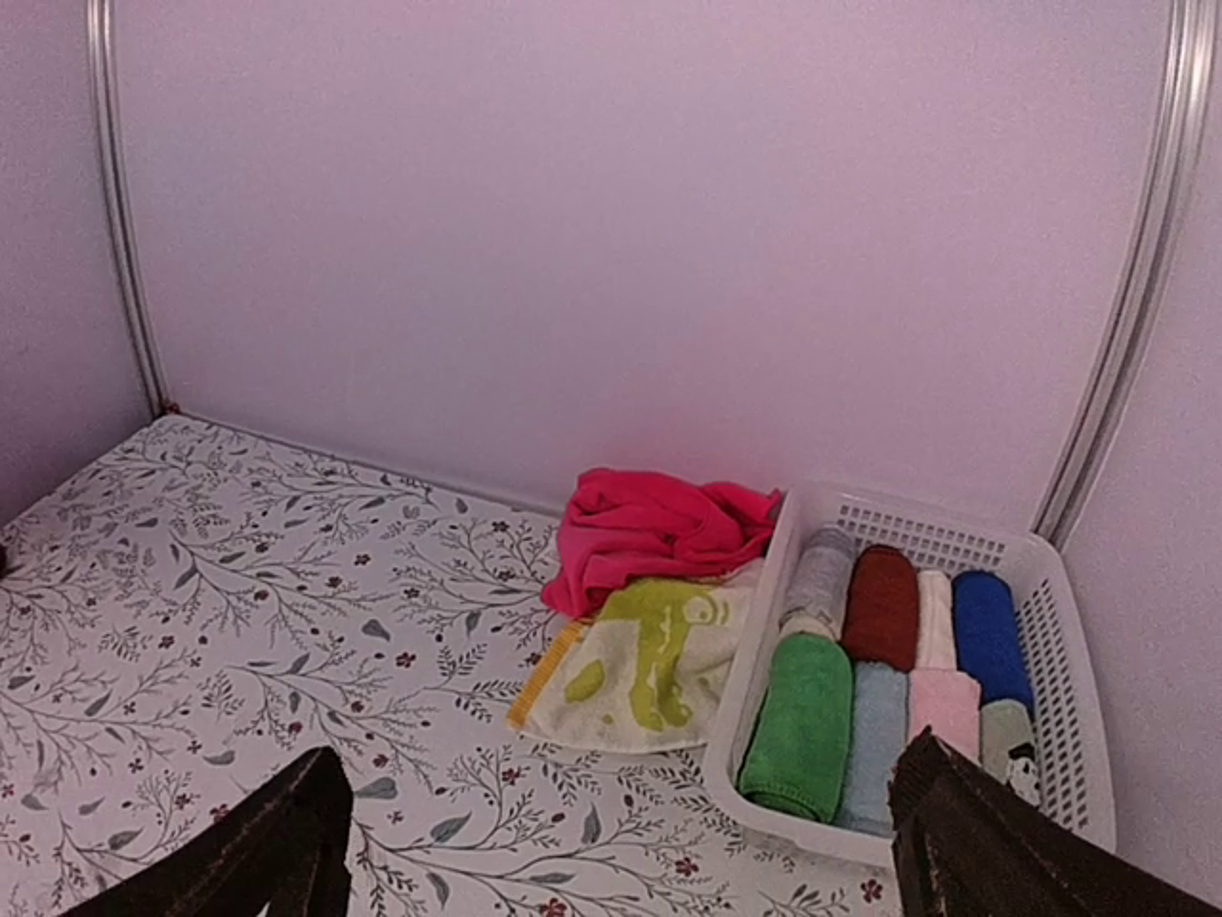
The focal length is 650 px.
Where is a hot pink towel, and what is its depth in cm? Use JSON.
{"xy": [634, 524], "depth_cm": 59.4}
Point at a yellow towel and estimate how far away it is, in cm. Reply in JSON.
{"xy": [631, 679], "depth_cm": 48.6}
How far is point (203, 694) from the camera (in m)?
0.441
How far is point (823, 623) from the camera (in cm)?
45.5
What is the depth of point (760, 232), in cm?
50.5
